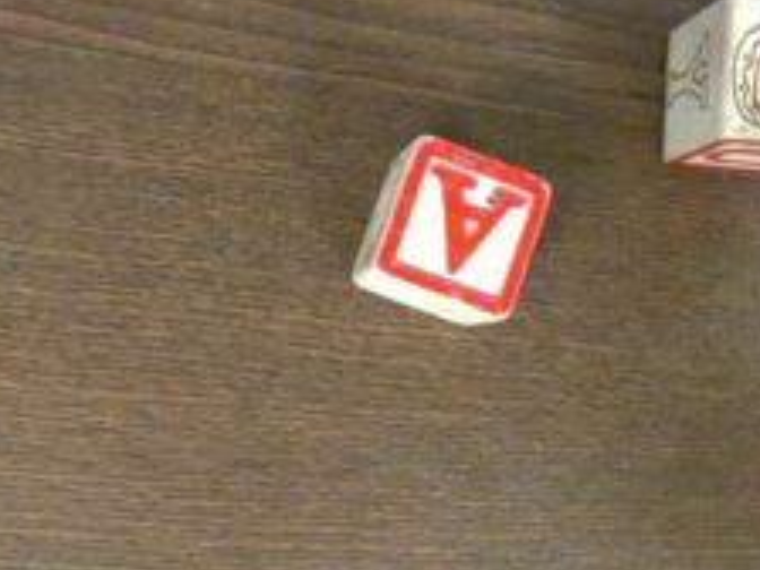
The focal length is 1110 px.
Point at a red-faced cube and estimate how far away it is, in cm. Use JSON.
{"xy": [459, 218], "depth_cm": 22.4}
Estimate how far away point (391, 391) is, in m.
0.254
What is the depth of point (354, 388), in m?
0.253
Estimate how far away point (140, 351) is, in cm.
24.6
